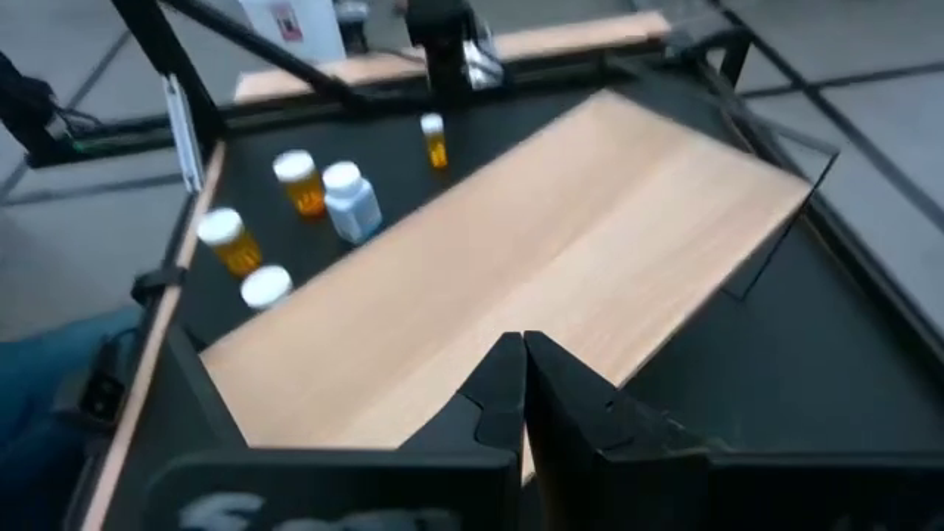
Question: Where should a robot be, left or right of the white cap seen at (267, 285), to push it away from the side edge of the picture it's nearest?
Answer: left

Question: Drag the white cap seen at (267, 285) horizontally toward the nearest side edge of the frame. Which of its sides is at the back, left or right?
Answer: right

Question: Which direction, right or left, do you sweep the white-capped bottle seen at (351, 205) to get it farther from the gripper, as the camera sees it?
Answer: left

Question: On which side of the white-capped bottle seen at (351, 205), right or left as the camera sees it, should a brace go so it doesn't tip when the gripper pulls it sideways?
Answer: right

